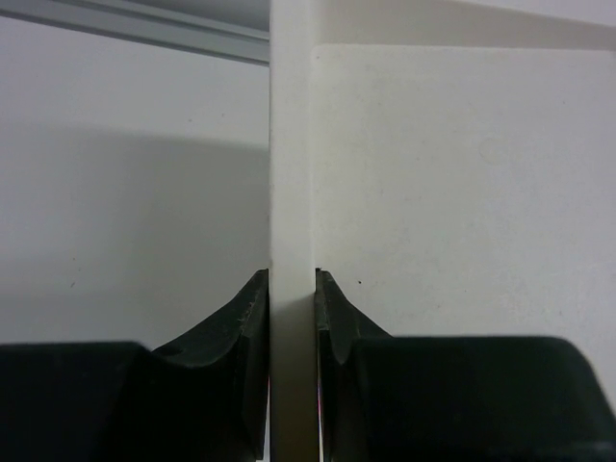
Input: If you measured from the camera, would the spot at column 463, row 164 or the spot at column 55, row 15 be closer?
A. the spot at column 463, row 164
B. the spot at column 55, row 15
Output: A
